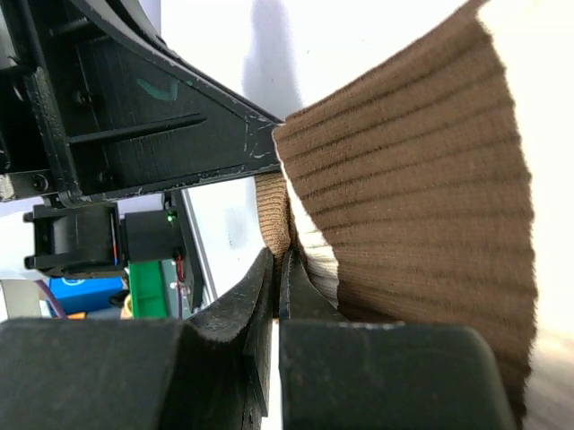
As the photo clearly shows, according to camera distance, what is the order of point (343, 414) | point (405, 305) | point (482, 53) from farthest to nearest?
point (405, 305), point (482, 53), point (343, 414)

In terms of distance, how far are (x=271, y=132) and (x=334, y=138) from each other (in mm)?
35

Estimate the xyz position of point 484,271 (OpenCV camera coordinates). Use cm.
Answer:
(3.5, 1.1, 6.4)

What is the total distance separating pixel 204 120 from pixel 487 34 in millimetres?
96

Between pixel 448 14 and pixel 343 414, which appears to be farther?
pixel 448 14

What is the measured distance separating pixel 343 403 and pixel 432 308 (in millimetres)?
54

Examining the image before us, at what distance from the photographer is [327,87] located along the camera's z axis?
0.395 feet

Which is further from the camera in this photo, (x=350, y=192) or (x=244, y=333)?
(x=350, y=192)

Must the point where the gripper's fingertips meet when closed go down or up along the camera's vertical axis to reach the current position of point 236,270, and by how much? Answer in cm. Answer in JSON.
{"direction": "down", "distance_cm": 2.3}

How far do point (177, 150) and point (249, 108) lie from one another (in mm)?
32

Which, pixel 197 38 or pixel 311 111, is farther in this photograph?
pixel 197 38

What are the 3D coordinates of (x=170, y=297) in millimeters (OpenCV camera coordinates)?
(-259, 177, 735)

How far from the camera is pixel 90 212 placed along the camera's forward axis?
36.8 cm

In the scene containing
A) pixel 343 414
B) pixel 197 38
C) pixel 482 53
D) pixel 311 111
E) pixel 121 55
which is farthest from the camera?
pixel 197 38

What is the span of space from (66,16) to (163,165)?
0.060 meters

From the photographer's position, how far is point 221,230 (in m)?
0.279

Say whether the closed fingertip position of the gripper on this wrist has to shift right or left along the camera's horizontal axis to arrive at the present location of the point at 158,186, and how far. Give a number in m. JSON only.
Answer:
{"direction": "left", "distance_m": 0.045}

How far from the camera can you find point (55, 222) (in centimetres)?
35.1

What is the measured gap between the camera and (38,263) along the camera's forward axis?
1.094 feet

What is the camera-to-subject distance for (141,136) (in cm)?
13.5

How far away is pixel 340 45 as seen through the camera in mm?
111

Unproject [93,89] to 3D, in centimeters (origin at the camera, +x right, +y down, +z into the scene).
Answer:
(-7.6, -4.7, 13.2)

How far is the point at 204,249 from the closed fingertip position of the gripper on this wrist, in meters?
0.222

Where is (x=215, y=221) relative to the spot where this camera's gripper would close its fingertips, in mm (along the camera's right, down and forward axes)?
(-61, -11, 146)

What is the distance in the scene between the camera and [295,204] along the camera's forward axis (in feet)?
0.397

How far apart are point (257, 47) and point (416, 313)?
5.78 inches

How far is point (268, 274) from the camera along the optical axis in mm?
112
